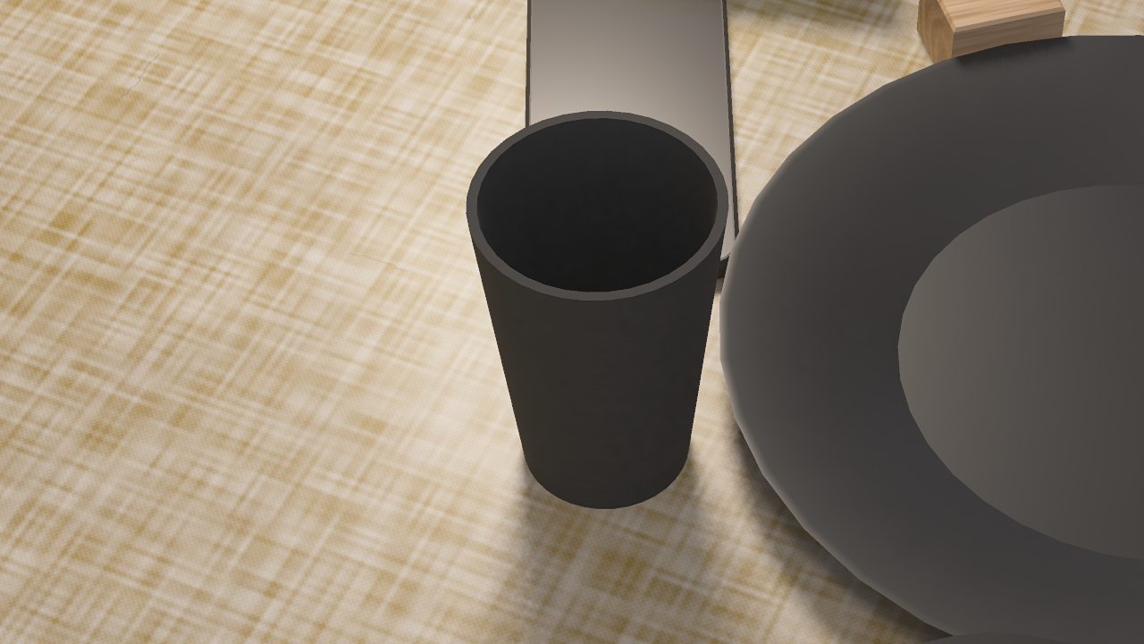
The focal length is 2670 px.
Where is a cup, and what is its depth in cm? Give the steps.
Location: (601, 349)
Endpoints: (484, 289), (708, 326)
Apparent size = sqrt((708 - 484)^2 + (326 - 289)^2) = 227 px
Physical size ≈ 6.4 cm
Distance = focal length * physical size / apparent size = 2670 * 6.4 / 227 = 75.3 cm
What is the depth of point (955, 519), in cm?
77.4
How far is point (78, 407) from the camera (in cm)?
82.4
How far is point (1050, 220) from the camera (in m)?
0.856
